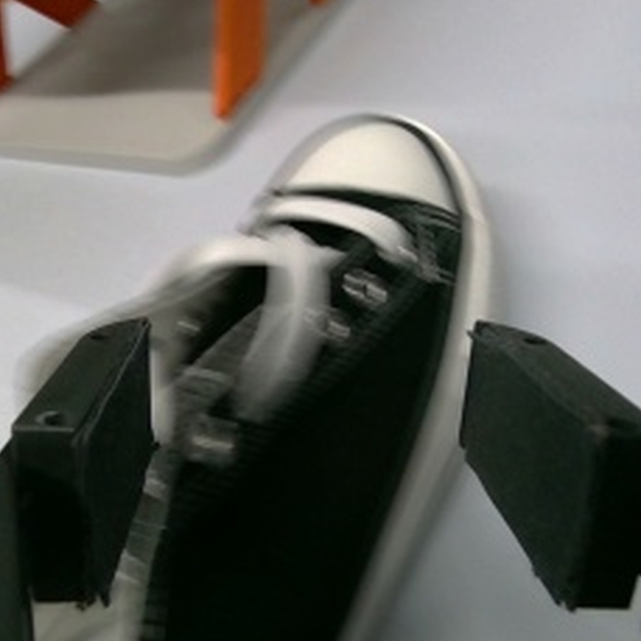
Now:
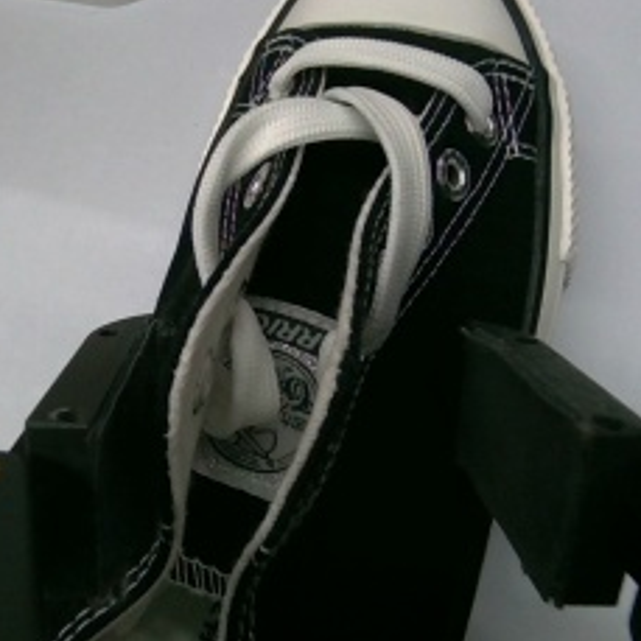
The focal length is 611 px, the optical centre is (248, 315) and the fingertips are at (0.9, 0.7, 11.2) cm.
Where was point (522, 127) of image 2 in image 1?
[443, 258]
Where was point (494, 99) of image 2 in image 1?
[413, 238]
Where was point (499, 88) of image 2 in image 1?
[421, 230]
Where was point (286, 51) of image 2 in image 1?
[263, 206]
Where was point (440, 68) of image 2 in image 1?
[358, 215]
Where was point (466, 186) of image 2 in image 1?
[386, 300]
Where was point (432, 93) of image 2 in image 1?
[349, 233]
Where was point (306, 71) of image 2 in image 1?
[263, 218]
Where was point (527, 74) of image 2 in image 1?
[452, 219]
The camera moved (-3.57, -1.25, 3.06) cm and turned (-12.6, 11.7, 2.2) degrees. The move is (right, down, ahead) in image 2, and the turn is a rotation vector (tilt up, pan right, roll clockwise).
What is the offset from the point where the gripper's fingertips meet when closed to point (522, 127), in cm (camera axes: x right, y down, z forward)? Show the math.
Same point in image 1: (443, 258)
Lens distortion: small
Corrected for the turn = (443, 258) rotated by (12.6, -11.7, -2.2) degrees = (313, 117)
Shift in x = 313 - 522 = -209 px
Pixels from centre = 313 - 248 = 65 px
Depth = (focal length * move right - pixels from centre * move ahead) / shift = (611 * (-3.57) - 65 * 3.06) / (-209) = (-2181.27 - 198.9) / (-209) = -2380.17 / (-209) = 11.4 cm
Right of the camera = (x - centre x) * depth / focal length = (522 - 248) * 11.4 / 611 = 5.1 cm
Down from the camera = (y - centre y) * depth / focal length = (127 - 315) * 11.4 / 611 = -3.5 cm
Offset = (right, down, depth) - fingertips = (5.1, -3.5, 11.4) - (0.9, 0.7, 11.2) = (4.2, -4.2, 0.2) cm
Between the fingers? no
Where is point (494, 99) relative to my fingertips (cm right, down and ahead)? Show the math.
Same point in image 1: (413, 238)
Lens distortion: small
Corrected for the turn = (413, 238) rotated by (12.6, -11.7, -2.2) degrees = (284, 96)
Shift in x = 284 - 494 = -210 px
Pixels from centre = 284 - 248 = 36 px
Depth = (focal length * move right - pixels from centre * move ahead) / shift = (611 * (-3.57) - 36 * 3.06) / (-210) = (-2181.27 - 110.16) / (-210) = -2291.43 / (-210) = 10.9 cm
Right of the camera = (x - centre x) * depth / focal length = (494 - 248) * 10.9 / 611 = 4.4 cm
Down from the camera = (y - centre y) * depth / focal length = (99 - 315) * 10.9 / 611 = -3.9 cm
Offset = (right, down, depth) - fingertips = (4.4, -3.9, 10.9) - (0.9, 0.7, 11.2) = (3.5, -4.6, -0.3) cm
Between the fingers? no
